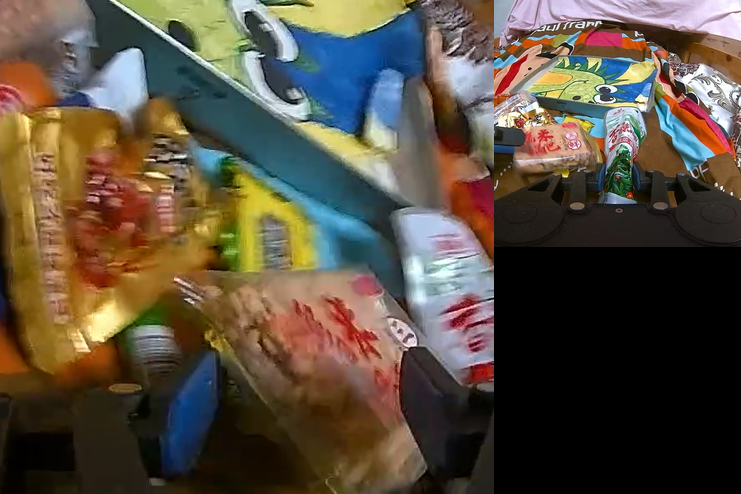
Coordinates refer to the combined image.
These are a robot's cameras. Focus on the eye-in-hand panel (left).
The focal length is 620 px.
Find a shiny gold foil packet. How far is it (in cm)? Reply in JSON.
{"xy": [91, 233], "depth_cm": 14.9}
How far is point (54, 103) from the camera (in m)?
0.16
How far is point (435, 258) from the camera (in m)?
0.27
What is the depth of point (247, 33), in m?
0.33
